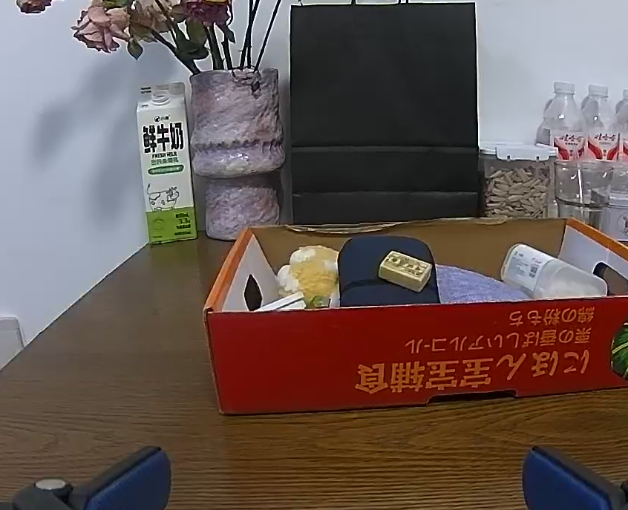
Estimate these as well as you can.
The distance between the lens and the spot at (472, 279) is 430 millimetres.
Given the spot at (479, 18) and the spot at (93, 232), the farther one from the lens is the spot at (93, 232).
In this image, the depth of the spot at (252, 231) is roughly 530 millimetres.
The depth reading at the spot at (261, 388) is 332 millimetres.
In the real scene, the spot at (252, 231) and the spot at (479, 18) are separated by 526 millimetres, point to point.
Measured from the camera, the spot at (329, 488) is 270 millimetres away.
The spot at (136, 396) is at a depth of 375 millimetres.
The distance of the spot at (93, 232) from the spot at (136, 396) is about 623 millimetres.
